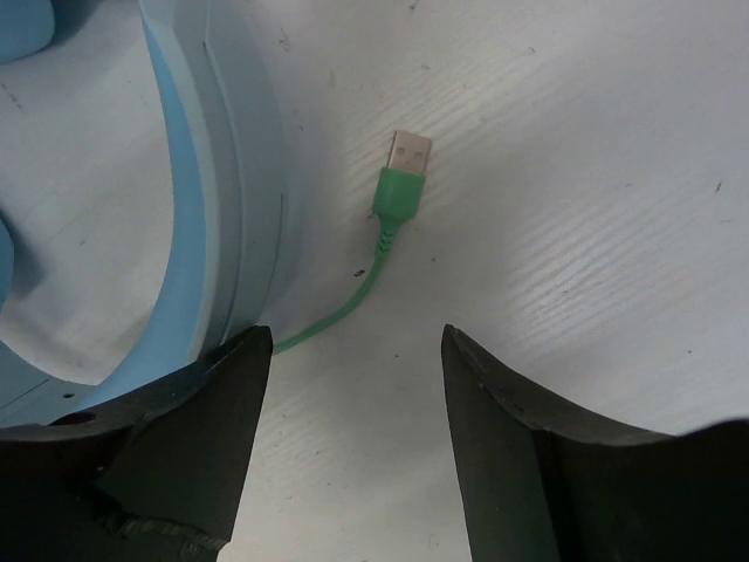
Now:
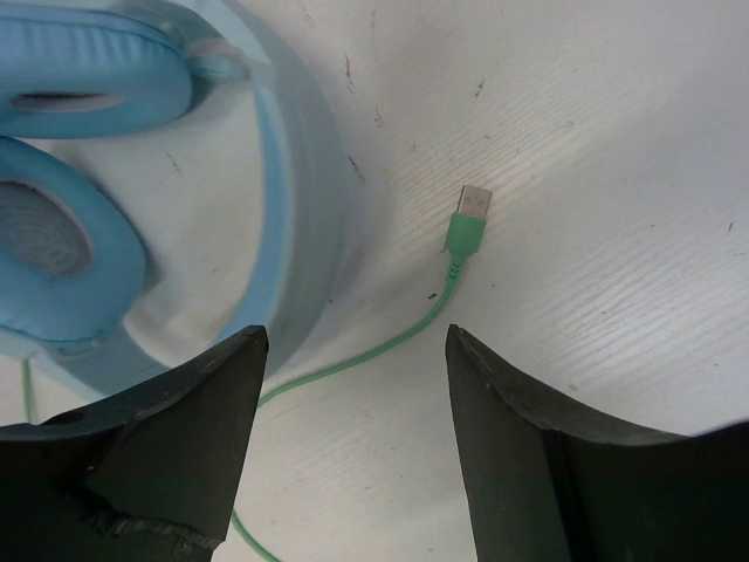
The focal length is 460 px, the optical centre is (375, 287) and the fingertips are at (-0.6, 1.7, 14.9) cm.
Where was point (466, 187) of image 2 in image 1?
[399, 134]
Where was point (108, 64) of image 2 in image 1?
out of view
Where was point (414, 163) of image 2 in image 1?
[333, 101]
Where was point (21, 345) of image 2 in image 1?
out of view
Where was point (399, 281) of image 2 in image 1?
[317, 255]
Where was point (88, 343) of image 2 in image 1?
out of view
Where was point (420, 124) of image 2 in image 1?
[339, 48]
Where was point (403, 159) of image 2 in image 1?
[317, 96]
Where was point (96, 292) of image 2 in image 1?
out of view
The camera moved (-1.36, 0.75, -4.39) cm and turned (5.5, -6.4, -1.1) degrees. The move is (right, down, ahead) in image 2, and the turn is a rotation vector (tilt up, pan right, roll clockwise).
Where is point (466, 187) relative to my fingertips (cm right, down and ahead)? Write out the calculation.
Same point in image 1: (399, 134)
Lens distortion: small
With the camera's turn undone = (399, 134) rotated by (-5.5, 6.4, 1.1) degrees = (452, 181)
Parallax in x = 452 − 466 = -14 px
Pixels from centre = 452 − 375 = 77 px
Depth = (focal length × move right − pixels from centre × move ahead) / parallax = (460 × (-1.36) − 77 × (-4.39)) / (-14) = (-625.6 − (-338.03)) / (-14) = -287.57 / (-14) = 20.5 cm
Right of the camera = (x − centre x) × depth / focal length = (466 − 375) × 20.5 / 460 = 4.1 cm
Down from the camera = (y − centre y) × depth / focal length = (187 − 287) × 20.5 / 460 = -4.5 cm
Offset = (right, down, depth) − fingertips = (4.1, -4.5, 20.5) − (-0.6, 1.7, 14.9) = (4.7, -6.2, 5.6) cm
Between the fingers? no
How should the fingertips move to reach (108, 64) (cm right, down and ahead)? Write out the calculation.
Same point in image 1: out of view, so can't triangulate
Depth ≈ 16.0 cm
Right of the camera ≈ -9.4 cm
Down from the camera ≈ -7.9 cm
Offset = (right, down, depth) − fingertips = (-9.4, -7.9, 16.0) − (-0.6, 1.7, 14.9) = (-8.8, -9.6, 1.1) cm
Between the fingers? no
